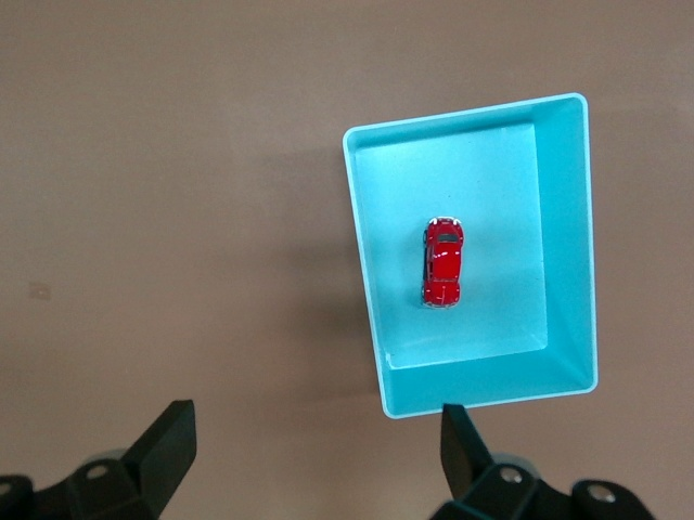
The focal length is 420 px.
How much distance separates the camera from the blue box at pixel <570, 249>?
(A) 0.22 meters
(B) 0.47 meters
B
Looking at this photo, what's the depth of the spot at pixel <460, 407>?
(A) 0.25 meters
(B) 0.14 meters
B
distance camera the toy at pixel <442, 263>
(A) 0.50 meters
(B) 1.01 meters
A
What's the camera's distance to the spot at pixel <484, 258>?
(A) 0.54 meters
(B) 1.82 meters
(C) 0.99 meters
A
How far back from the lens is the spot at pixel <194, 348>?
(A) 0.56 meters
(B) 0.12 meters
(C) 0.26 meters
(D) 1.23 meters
A
